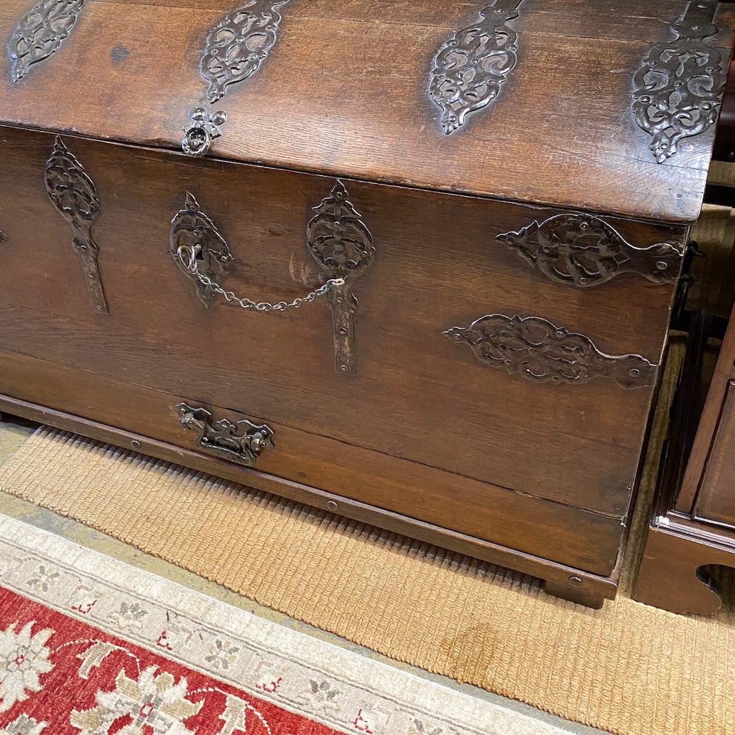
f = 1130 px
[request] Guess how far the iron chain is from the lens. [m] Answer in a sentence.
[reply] Seen from the camera, the iron chain lies at a depth of 1.64 metres.
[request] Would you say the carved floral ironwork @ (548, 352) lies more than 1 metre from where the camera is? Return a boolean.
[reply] true
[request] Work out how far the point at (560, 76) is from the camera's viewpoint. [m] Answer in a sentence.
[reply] In this image, the depth of the point at (560, 76) is roughly 1.43 metres.
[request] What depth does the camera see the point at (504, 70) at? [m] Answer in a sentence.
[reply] The camera sees the point at (504, 70) at a depth of 1.46 metres.
